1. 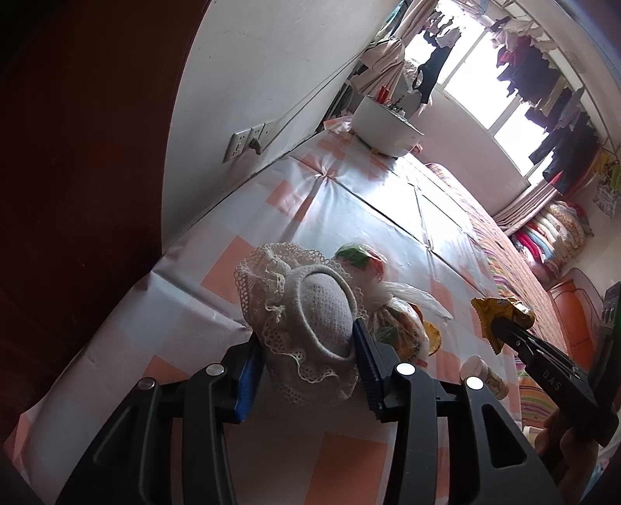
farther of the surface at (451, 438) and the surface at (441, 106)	surface at (441, 106)
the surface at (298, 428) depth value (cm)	12
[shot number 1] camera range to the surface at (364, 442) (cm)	13
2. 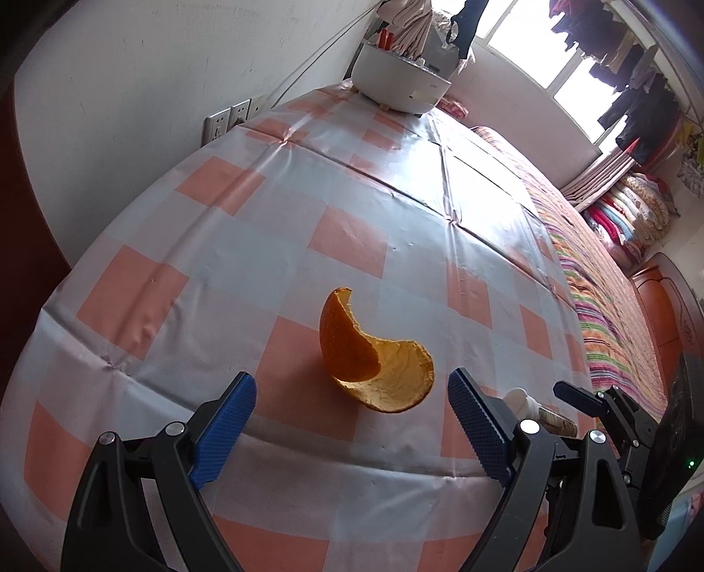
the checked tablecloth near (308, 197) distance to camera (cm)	20
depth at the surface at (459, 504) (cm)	12
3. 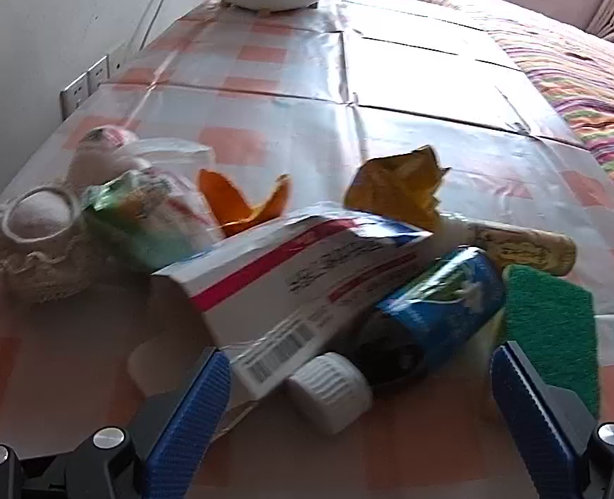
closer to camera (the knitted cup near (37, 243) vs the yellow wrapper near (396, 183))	knitted cup
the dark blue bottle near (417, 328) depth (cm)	17
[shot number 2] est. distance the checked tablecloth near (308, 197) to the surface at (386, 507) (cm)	22
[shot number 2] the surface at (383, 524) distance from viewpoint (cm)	10
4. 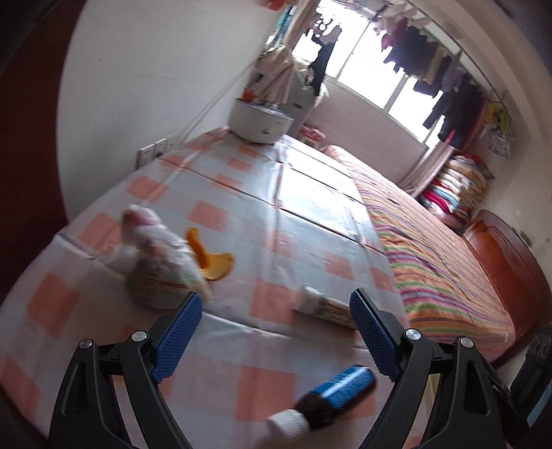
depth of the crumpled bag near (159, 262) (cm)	16
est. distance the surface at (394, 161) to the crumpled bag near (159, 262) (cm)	308
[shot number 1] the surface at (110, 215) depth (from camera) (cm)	10
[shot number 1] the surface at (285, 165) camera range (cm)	29
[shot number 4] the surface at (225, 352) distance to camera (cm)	17
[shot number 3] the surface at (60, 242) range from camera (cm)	19
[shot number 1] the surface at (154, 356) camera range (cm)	11
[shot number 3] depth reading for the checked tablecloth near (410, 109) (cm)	42
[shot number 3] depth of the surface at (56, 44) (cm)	55
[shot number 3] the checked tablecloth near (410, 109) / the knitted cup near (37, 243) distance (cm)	37
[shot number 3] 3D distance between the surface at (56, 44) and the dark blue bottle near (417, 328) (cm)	68
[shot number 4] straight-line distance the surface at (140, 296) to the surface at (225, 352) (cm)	9
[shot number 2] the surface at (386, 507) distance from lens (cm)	11
